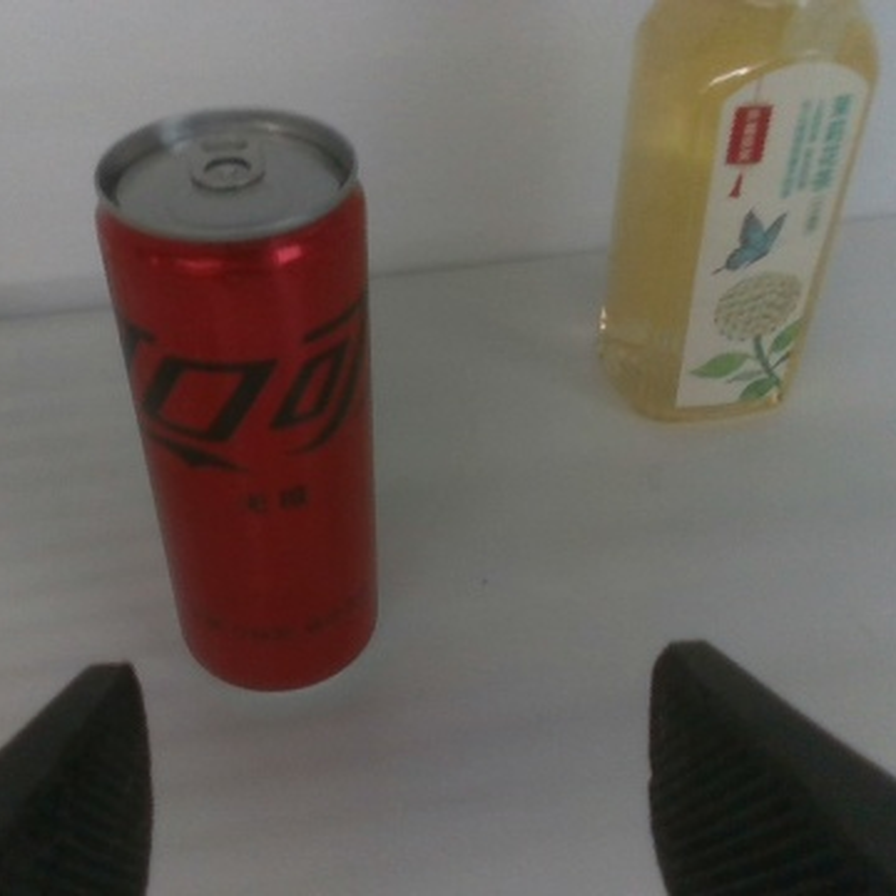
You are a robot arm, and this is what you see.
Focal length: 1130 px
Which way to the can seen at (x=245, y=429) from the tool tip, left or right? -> The can seen at (x=245, y=429) is positioned to the gripper's left.
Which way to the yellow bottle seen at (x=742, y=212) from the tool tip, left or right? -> The yellow bottle seen at (x=742, y=212) is positioned to the gripper's right.
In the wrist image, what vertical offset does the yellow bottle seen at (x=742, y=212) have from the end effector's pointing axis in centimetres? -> The gripper's vertical error to the yellow bottle seen at (x=742, y=212), expressed in its own frame, is 1.8 centimeters up.
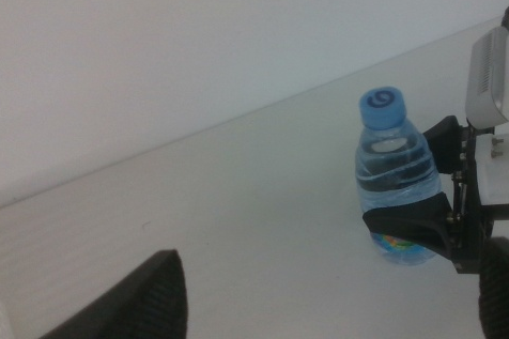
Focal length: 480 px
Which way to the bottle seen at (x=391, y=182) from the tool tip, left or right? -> The bottle seen at (x=391, y=182) is positioned to the gripper's right.
